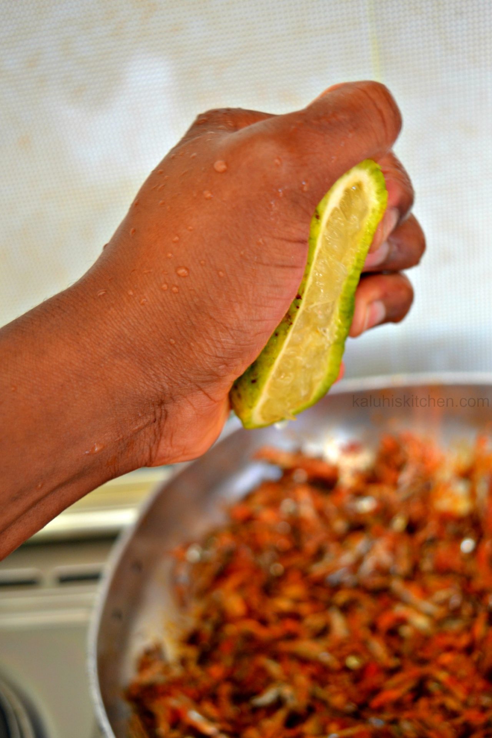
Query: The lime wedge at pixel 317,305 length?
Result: 6.3 centimetres
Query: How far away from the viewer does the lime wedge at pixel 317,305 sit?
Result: 21.3 centimetres
